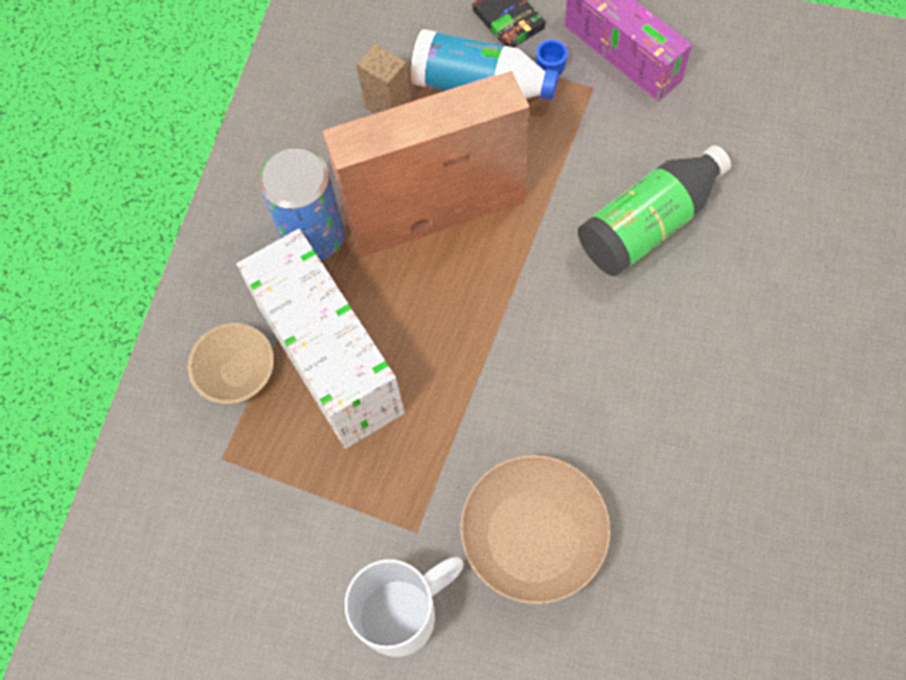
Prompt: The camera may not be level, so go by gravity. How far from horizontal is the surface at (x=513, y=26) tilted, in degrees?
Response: 0

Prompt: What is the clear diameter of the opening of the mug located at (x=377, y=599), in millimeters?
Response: 69

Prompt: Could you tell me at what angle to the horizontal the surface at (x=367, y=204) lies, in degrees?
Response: 90

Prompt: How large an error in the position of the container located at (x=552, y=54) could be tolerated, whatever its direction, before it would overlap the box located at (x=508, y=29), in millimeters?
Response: 27

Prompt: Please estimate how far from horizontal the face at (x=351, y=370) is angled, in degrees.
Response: 0

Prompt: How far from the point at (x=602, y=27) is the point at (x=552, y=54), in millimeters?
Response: 66

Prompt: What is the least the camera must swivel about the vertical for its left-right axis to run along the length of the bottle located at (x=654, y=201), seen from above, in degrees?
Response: 39

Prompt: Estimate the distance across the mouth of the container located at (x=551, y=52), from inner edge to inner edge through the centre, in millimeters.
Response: 28

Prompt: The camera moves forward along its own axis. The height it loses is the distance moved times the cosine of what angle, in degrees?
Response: 22

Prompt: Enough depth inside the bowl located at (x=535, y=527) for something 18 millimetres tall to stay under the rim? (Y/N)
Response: Y

